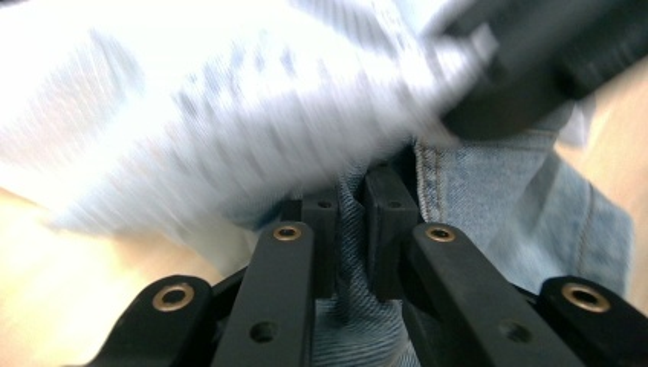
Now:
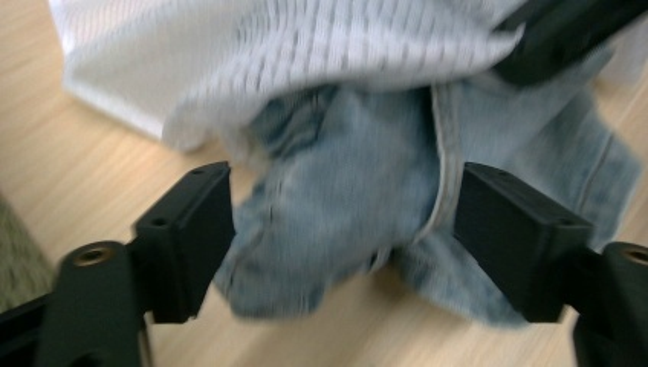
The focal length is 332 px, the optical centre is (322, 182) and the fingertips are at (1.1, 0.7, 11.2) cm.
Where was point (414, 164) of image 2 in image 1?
[357, 256]
